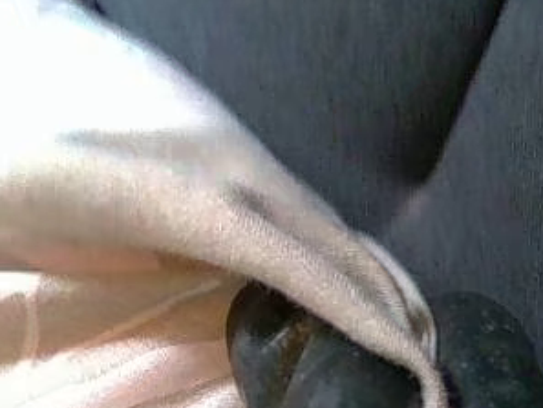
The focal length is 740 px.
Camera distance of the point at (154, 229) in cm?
9.2 cm
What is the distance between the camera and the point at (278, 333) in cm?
8.1 cm
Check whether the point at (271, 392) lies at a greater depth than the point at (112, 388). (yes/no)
No
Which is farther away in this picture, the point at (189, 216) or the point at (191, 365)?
The point at (191, 365)
